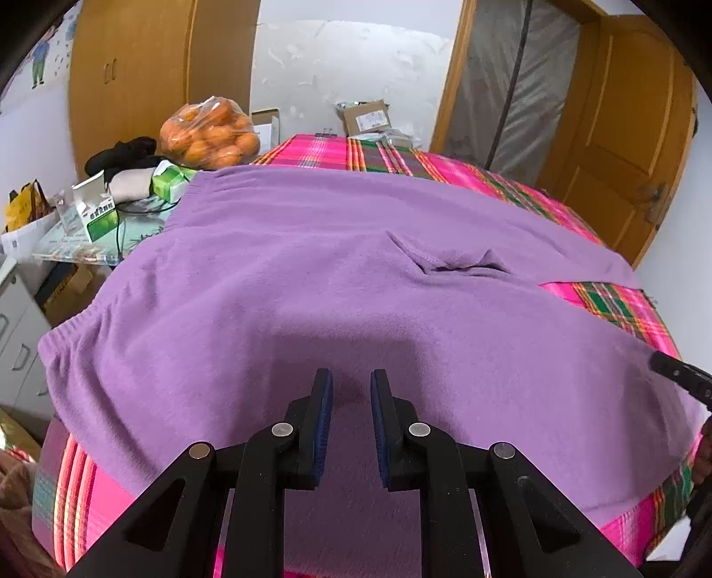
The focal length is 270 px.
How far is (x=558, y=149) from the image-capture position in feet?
3.729

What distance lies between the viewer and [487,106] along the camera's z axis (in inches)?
45.75

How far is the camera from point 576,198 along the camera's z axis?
1006mm

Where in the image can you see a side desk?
[80, 249]

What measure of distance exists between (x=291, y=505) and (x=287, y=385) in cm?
5.9

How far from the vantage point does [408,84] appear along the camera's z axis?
96.6cm

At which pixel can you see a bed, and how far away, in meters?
(383,153), 0.475 meters

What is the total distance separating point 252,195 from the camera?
0.824 feet

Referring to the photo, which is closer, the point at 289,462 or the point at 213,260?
the point at 289,462

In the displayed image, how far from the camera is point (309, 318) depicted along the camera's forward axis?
0.155m

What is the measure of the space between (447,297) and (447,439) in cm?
12.5

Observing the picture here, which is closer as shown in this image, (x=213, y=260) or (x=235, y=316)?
(x=235, y=316)

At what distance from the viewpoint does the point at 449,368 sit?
5.81 inches

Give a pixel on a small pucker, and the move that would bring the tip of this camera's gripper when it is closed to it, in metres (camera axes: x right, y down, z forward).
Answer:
[458, 259], offset (0.076, -0.069, 0.060)

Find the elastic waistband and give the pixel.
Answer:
[66, 338]

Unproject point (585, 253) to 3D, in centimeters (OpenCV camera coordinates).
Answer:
(38.3, -8.7, 33.1)

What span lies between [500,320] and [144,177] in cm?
78.7

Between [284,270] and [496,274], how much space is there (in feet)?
0.537

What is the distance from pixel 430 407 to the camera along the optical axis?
0.132 metres

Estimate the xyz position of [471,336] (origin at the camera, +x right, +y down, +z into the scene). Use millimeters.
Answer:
(74, 20, 164)

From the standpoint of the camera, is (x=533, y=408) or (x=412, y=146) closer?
(x=533, y=408)
